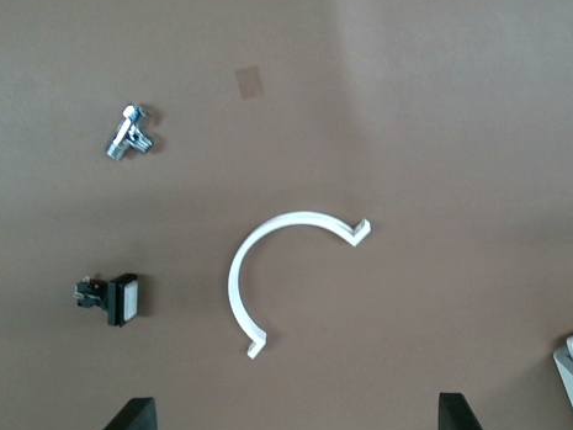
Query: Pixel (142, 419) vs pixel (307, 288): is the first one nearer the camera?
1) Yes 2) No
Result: 1
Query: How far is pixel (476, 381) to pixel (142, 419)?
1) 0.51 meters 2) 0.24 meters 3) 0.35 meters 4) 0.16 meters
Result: 1
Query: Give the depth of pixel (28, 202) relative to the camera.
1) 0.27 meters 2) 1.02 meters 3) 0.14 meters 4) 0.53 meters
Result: 4
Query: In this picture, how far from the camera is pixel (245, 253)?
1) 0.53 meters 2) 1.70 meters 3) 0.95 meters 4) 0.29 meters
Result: 1
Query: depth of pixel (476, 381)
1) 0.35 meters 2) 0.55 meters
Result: 2
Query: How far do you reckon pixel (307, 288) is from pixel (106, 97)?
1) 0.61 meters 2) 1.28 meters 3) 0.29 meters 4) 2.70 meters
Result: 3
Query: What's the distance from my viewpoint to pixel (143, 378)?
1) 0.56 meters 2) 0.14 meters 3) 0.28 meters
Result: 1
